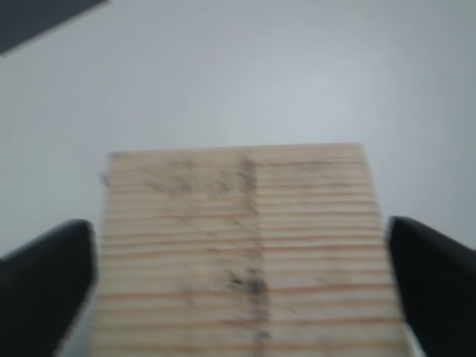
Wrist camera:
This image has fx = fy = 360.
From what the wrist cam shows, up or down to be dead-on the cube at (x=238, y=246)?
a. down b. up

b. up

